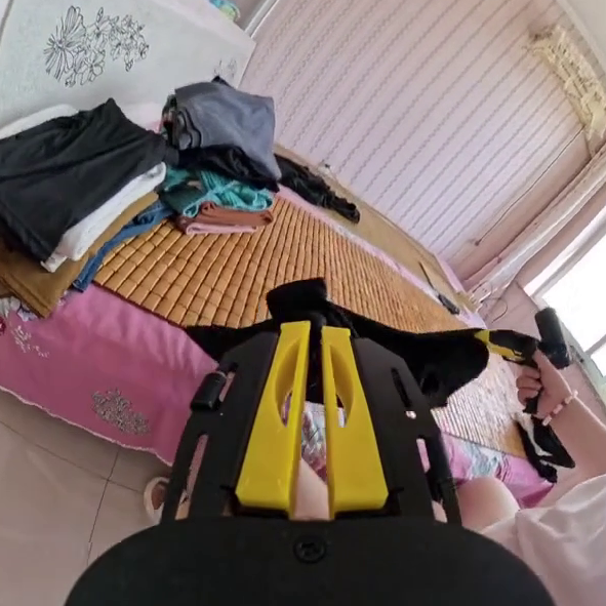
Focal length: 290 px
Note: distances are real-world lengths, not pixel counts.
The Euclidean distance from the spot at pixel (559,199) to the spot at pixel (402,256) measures 211 cm.
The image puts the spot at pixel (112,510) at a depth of 59 cm.
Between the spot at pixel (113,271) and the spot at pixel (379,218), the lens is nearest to the spot at pixel (113,271).
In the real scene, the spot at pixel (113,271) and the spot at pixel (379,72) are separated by 238 cm, point to point.
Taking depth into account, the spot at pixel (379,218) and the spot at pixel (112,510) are 236 cm apart.
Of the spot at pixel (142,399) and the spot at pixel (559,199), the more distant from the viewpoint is the spot at pixel (559,199).
